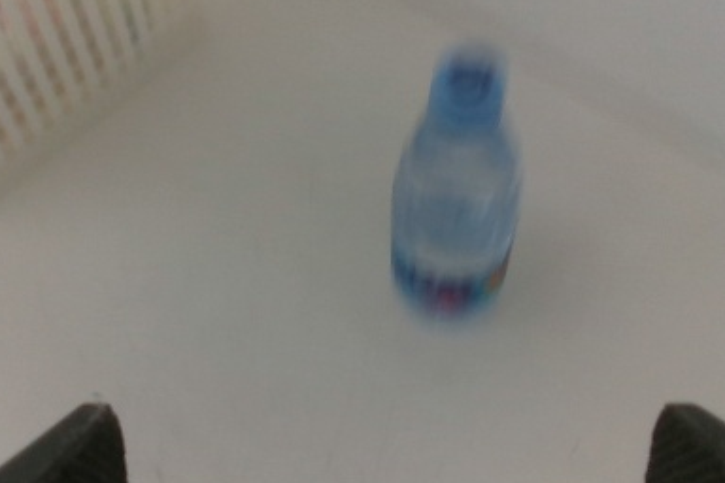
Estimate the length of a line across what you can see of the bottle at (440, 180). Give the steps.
Real size ≈ 6.1 cm
Edges: (393, 180), (520, 180)
Apparent size = 520 − 393 = 127 px
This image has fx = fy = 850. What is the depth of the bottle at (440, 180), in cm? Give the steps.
Depth = focal length × real size ÷ apparent size = 850 × 6.1 ÷ 127 = 40.8 cm
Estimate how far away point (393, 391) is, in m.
0.474
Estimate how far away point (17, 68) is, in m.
0.496
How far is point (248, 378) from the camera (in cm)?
47.7
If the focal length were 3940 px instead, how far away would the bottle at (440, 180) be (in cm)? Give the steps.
Depth = focal length × real size ÷ apparent size = 3940 × 6.1 ÷ 127 = 189.2 cm
